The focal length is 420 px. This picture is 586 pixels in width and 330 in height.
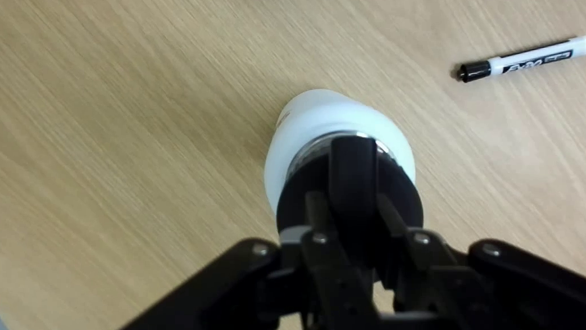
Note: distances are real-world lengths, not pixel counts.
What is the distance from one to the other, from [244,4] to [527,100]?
29.8cm

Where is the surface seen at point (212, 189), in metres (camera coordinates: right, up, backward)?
(-0.089, -0.027, -0.452)

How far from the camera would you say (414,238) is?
0.422 feet

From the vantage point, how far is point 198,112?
43.3 centimetres

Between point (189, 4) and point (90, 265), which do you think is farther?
point (90, 265)

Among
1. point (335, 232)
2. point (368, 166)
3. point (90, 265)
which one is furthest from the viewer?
point (90, 265)

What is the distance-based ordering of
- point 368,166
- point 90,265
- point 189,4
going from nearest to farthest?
1. point 368,166
2. point 189,4
3. point 90,265

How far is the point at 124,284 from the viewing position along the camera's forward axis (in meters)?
0.477

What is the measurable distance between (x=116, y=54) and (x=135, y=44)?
2.2 centimetres

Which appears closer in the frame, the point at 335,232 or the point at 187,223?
the point at 335,232

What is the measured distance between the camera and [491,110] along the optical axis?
0.437 m

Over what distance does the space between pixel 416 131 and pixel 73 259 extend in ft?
1.346

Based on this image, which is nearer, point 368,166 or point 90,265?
point 368,166

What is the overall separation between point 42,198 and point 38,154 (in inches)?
2.00

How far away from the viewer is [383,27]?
417 mm

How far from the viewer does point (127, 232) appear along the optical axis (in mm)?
462

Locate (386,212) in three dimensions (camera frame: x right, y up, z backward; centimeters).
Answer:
(3.3, -1.7, -14.8)

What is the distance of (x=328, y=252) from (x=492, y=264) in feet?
0.145

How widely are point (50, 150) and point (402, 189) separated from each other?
15.86 inches

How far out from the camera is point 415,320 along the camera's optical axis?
0.314 feet

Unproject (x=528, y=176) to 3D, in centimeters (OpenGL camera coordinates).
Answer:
(24.5, -1.2, -45.2)

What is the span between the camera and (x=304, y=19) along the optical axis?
41.4 centimetres

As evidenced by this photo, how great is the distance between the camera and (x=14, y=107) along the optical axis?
42.9cm
